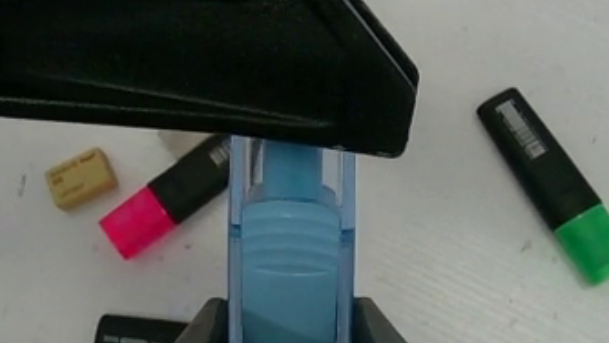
left or right of the jaws: the green highlighter at (558, 185)
Answer in JSON.

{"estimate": "right"}

In gripper-forward terms, how far away is the green highlighter at (558, 185) from the tips (cm)? Answer in JSON.

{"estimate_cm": 14.8}

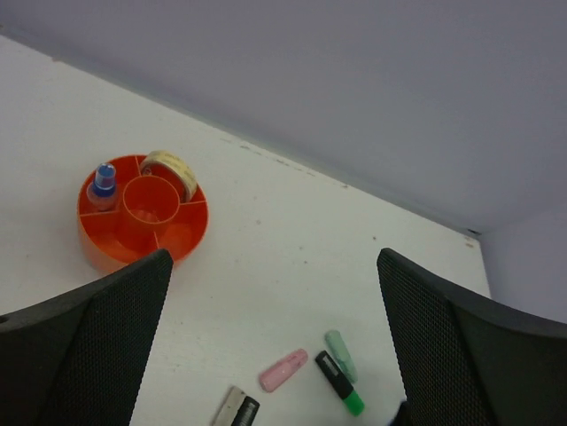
left or right of the jaws: the blue-capped tube at (104, 182)
Answer in JSON.

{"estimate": "left"}

In gripper-forward terms, how far away is the blue-capped tube at (104, 182) from the tips (cm)? Answer in JSON.

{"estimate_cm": 17.4}

